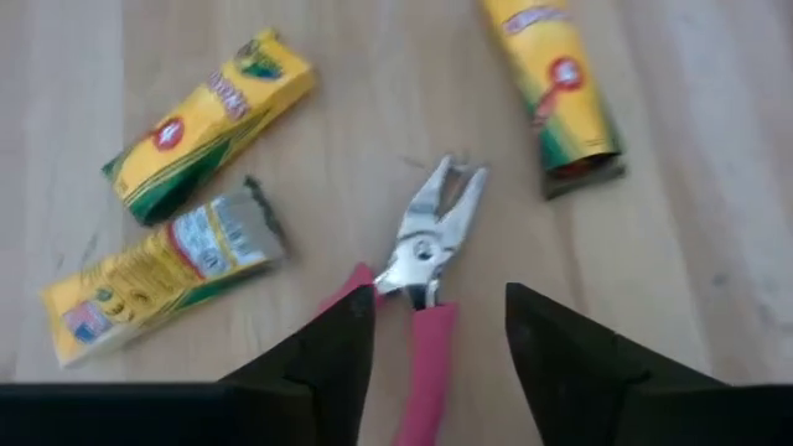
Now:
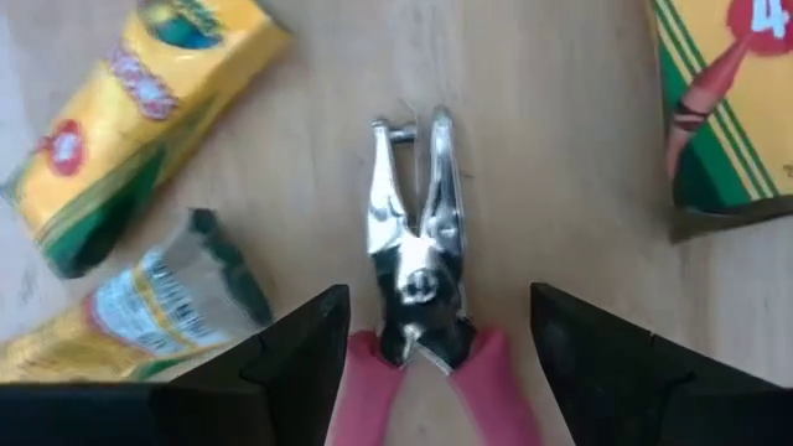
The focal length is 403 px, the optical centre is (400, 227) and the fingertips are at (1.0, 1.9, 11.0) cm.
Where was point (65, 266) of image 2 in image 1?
[144, 214]
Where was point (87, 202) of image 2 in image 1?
[174, 168]
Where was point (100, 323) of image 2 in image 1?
[175, 241]
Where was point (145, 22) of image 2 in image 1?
[236, 64]
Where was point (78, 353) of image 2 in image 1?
[149, 269]
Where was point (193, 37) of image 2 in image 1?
[265, 73]
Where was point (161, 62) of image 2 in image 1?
[243, 84]
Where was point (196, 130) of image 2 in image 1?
[253, 130]
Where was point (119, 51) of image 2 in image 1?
[217, 78]
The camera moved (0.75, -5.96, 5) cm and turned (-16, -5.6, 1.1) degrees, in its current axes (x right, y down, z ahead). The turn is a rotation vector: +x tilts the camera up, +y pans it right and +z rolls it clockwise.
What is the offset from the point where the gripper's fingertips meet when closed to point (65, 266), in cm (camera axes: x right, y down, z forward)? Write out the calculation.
Match in image 1: (144, 214)
Lens distortion: small
Corrected for the turn = (144, 214) rotated by (16, 5.6, -1.1) degrees = (185, 106)
Shift in y = 106 - 266 = -160 px
Pixels from centre = 106 - 227 = -121 px
Depth = (focal length * move down - pixels from centre * move ahead) / shift = (403 * (-5.96) - (-121) * 5) / (-160) = (-2401.88 - (-605)) / (-160) = -1796.88 / (-160) = 11.2 cm
Right of the camera ≈ -9.5 cm
Down from the camera ≈ 1.1 cm
From the fingertips = (right, down, depth) - fingertips = (-9.5, 1.1, 11.2) - (1.0, 1.9, 11.0) = (-10.5, -0.8, 0.2) cm
Between the fingers? no
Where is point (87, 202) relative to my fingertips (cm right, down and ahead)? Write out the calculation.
Match in image 1: (174, 168)
Lens distortion: small
Corrected for the turn = (174, 168) rotated by (16, 5.6, -1.1) degrees = (205, 55)
Shift in y = 55 - 202 = -147 px
Pixels from centre = 55 - 227 = -172 px
Depth = (focal length * move down - pixels from centre * move ahead) / shift = (403 * (-5.96) - (-172) * 5) / (-147) = (-2401.88 - (-860)) / (-147) = -1541.88 / (-147) = 10.5 cm
Right of the camera ≈ -8.3 cm
Down from the camera ≈ -0.7 cm
From the fingertips = (right, down, depth) - fingertips = (-8.3, -0.7, 10.5) - (1.0, 1.9, 11.0) = (-9.3, -2.6, -0.5) cm
Between the fingers? no
